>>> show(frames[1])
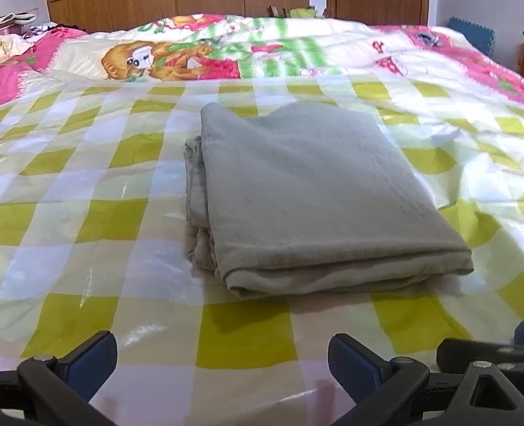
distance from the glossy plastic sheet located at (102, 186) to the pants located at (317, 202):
0.195 m
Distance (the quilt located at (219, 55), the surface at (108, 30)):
1.803 m
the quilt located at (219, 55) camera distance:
0.685 m
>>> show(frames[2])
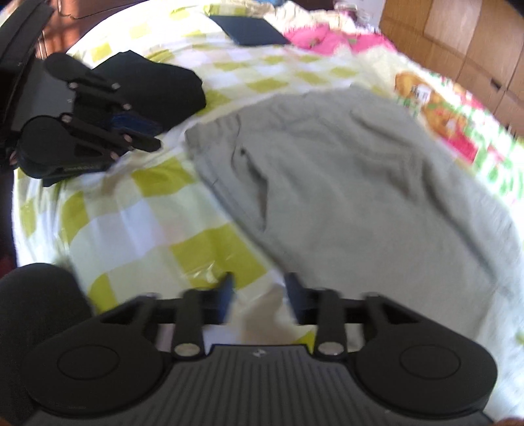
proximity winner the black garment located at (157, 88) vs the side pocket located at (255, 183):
the side pocket
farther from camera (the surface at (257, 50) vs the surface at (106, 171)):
the surface at (257, 50)
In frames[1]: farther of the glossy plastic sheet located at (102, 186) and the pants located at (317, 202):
the glossy plastic sheet
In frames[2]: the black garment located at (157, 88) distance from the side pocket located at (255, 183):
0.200 m
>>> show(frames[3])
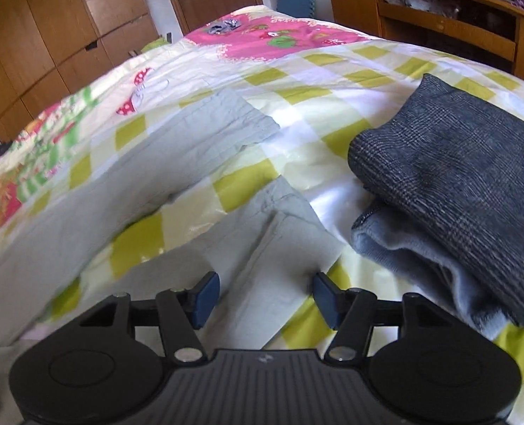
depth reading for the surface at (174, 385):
0.045 m
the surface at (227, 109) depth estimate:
0.277 m
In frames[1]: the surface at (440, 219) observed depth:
0.256 m
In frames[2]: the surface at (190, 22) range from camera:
0.450 m
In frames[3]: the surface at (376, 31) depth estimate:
0.847 m
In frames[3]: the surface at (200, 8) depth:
1.860 m
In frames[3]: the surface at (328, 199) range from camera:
0.184 m
